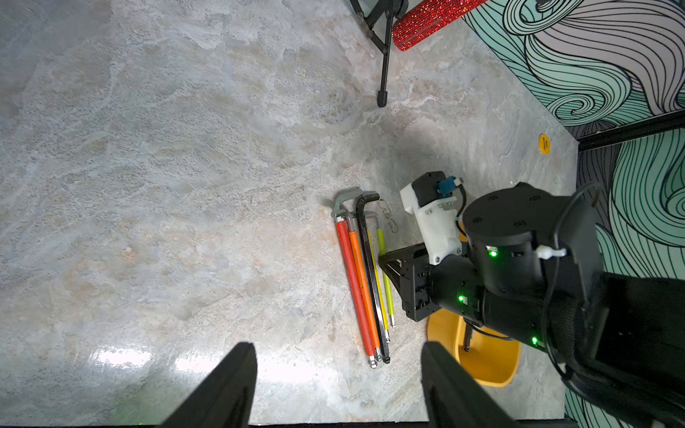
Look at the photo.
### Would a 80cm advance of the TCP along its approach vector fall short of the black tripod?
no

### Please say distance from gripper finger tip until the red glitter microphone. Report lengths in centimeters. No need to be exact.
approx. 38cm

### How much lateral travel brings the tool tip in line with the black tripod in centimeters? No need to be exact.
4cm to the right

### The black tripod relative to the end effector axis, up/down, as seen from the wrist camera in centimeters? No need to be exact.
17cm up

